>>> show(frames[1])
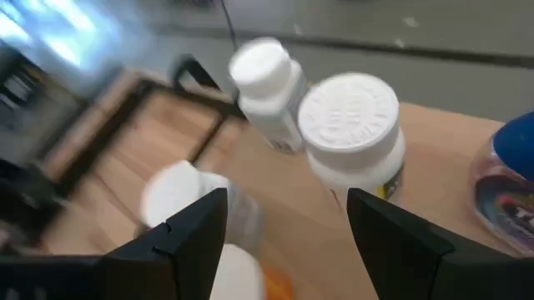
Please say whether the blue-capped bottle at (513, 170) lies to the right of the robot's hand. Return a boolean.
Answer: true
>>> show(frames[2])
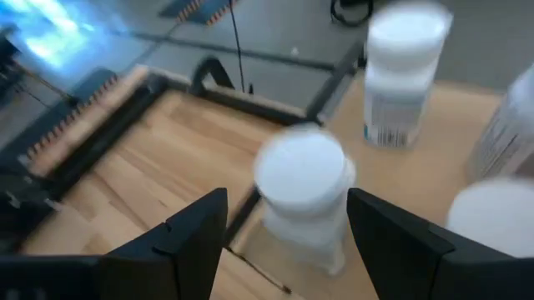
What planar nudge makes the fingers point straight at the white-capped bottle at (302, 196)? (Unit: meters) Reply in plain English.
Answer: The gripper is lined up with the white-capped bottle at (302, 196) once it moves 0.004 m right and 0.002 m up.
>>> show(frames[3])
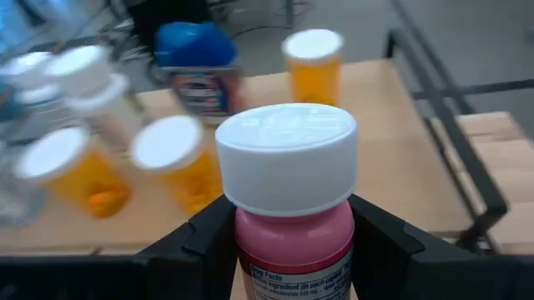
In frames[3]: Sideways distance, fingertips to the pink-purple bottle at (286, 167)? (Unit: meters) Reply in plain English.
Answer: The lateral offset of the pink-purple bottle at (286, 167) from the gripper fingertips is 0.005 m left.
